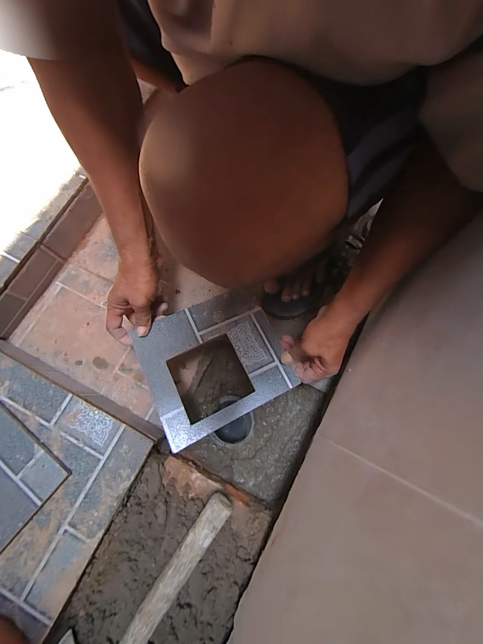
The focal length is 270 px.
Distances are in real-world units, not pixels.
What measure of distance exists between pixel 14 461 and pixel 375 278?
57.0 centimetres

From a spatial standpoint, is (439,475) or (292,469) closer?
(439,475)

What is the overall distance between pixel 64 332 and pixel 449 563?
0.614 m

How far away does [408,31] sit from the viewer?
0.124 metres

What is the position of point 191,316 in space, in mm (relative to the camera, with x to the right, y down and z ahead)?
(-87, -9, 464)

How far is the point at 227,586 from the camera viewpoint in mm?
381

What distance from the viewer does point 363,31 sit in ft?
0.424

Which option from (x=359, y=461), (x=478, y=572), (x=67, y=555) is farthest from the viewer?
(x=67, y=555)

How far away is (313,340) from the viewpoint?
0.388 meters

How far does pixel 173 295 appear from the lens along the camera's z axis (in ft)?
1.828

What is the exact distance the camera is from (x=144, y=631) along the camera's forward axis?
1.162 ft

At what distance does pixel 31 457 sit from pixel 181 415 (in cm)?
22.9

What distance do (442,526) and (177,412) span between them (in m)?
0.333

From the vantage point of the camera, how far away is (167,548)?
0.401 meters

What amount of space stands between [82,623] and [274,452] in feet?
1.172

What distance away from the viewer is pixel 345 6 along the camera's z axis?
0.124m

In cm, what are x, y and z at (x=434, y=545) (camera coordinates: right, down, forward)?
(9.9, 11.5, 13.7)

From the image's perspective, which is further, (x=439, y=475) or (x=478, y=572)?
(x=439, y=475)

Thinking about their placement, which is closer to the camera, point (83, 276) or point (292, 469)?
point (292, 469)

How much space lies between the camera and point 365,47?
135 mm

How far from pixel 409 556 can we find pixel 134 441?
374mm

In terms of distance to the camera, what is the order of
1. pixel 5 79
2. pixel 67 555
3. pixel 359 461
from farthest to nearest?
pixel 5 79 → pixel 67 555 → pixel 359 461

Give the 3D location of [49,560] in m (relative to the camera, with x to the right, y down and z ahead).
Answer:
(-0.270, 0.336, 0.376)
